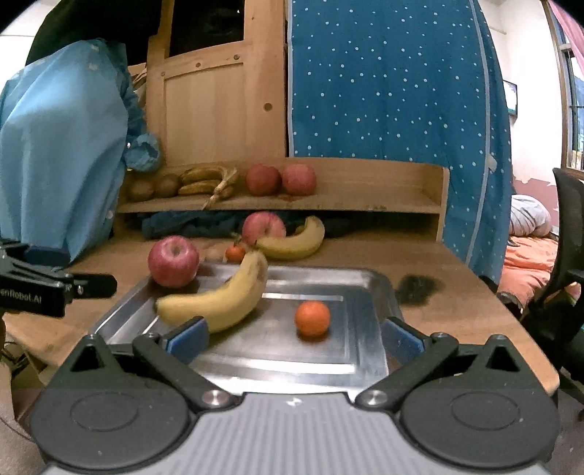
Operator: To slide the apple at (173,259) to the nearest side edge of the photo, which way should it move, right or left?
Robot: Left
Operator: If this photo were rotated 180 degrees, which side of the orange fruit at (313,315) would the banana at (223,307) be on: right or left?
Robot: Right
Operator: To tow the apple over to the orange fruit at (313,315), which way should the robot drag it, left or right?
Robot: Right
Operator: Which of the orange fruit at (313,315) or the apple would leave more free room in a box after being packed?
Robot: The orange fruit
